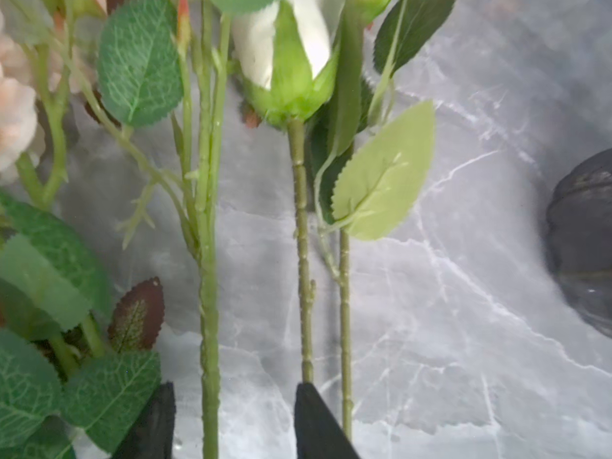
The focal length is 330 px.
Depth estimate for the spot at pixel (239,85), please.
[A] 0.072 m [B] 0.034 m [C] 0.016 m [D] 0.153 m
D
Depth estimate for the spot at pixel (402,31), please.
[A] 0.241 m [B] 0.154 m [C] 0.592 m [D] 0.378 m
B
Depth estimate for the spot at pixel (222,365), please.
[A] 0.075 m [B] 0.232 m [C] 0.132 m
C
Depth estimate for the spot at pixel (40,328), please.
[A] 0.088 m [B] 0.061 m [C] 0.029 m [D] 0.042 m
A
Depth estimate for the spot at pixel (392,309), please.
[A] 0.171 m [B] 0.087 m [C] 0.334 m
A
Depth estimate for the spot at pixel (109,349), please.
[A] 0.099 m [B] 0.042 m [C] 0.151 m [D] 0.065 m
A
